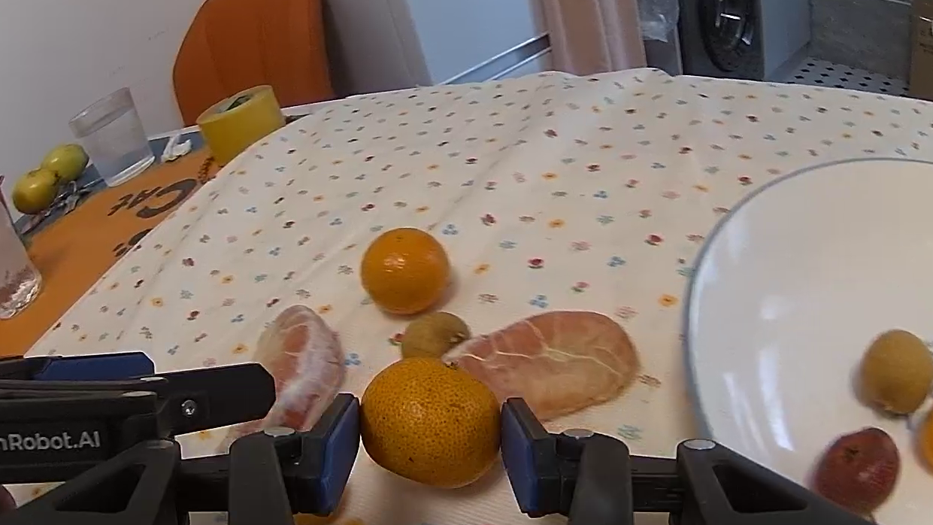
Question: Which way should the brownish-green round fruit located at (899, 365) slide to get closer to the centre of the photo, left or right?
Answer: left

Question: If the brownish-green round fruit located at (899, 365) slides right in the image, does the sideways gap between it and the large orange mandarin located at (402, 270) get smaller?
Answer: no

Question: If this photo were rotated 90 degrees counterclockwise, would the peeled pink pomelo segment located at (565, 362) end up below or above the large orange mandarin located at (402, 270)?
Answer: above

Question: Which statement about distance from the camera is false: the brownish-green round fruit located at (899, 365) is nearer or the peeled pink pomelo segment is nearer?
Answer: the peeled pink pomelo segment is nearer

